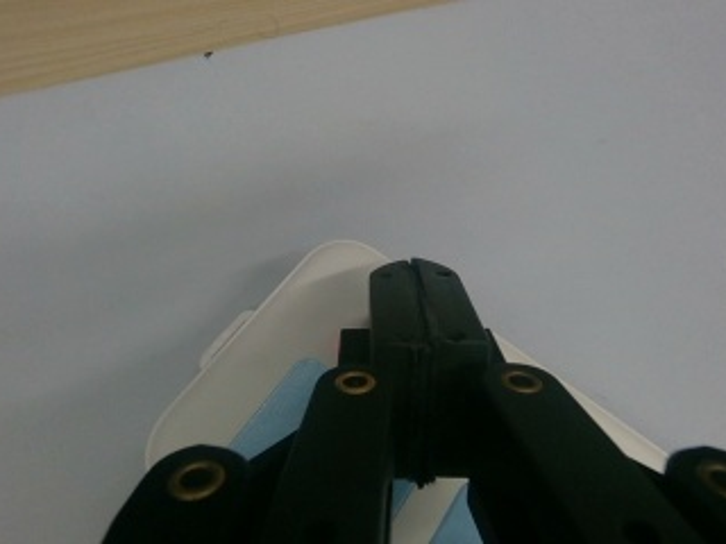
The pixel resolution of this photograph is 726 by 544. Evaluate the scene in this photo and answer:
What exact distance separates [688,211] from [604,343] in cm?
6.7

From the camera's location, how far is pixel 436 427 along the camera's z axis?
80 millimetres

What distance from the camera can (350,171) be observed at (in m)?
0.164

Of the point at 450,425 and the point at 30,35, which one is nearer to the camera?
the point at 450,425

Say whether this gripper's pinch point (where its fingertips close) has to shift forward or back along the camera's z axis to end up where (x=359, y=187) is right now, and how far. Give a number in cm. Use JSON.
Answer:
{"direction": "forward", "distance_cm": 4.9}

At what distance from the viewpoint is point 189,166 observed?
0.157 meters

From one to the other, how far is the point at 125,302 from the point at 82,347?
0.052 feet

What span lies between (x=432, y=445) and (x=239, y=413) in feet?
0.134

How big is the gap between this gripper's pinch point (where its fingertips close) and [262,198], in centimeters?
6.7

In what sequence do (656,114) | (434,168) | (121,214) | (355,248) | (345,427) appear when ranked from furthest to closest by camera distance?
(656,114) > (434,168) > (121,214) > (355,248) > (345,427)

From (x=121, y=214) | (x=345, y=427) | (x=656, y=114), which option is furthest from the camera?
(x=656, y=114)

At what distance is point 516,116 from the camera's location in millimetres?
184

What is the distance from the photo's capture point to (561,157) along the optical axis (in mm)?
178

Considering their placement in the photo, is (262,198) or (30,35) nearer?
(262,198)

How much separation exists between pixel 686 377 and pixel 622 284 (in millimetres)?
33

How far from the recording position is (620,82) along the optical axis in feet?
0.656

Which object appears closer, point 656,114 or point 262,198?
point 262,198

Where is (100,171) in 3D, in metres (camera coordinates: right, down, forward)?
(-0.081, -0.031, 0.152)

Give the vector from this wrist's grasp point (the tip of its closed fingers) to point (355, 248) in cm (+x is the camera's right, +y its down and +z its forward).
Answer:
(-1.3, -1.2, 0.2)

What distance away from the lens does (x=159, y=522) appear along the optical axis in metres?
0.050

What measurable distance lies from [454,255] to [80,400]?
11.2 cm

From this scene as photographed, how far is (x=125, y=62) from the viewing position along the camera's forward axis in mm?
182

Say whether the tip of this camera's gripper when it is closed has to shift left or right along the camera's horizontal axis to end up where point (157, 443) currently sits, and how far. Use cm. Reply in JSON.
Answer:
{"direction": "left", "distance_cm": 5.1}

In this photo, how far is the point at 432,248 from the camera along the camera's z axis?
15.6cm

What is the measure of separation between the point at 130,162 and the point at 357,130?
0.075 metres

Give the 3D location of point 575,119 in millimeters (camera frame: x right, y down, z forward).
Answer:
(82, -59, 188)

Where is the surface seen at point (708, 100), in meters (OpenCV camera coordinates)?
(0.144, -0.071, 0.203)
